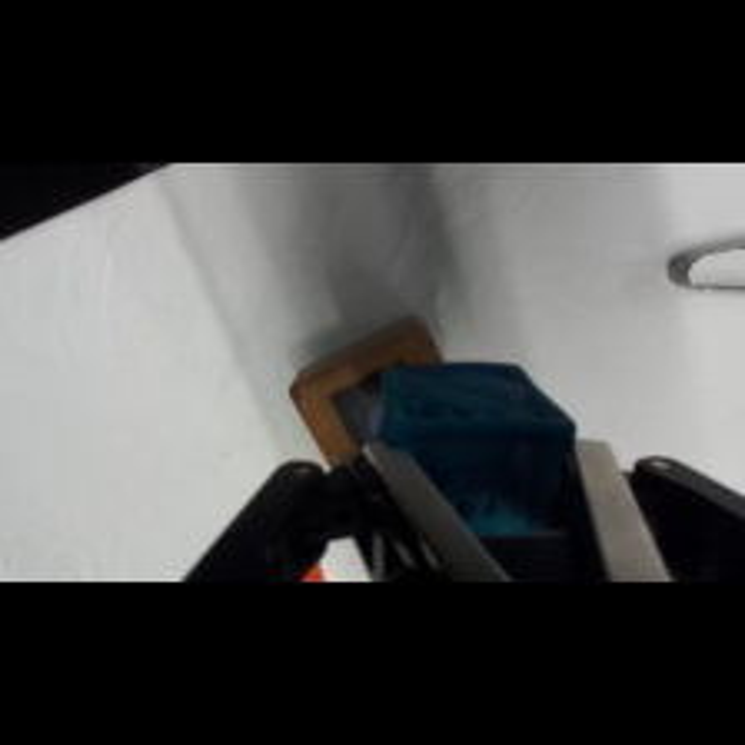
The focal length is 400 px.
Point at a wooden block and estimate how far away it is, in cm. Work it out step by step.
Position in the image: (410, 344)
Edges: (309, 428), (417, 320)
Apparent size = √((417 - 309)² + (428 - 320)²) = 153 px
True size ≈ 8.9 cm
Distance from the camera = focal length × true size / apparent size = 400 × 8.9 / 153 = 23.3 cm
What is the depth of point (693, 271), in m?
0.24
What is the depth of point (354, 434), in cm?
23.8
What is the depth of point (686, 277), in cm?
24.1
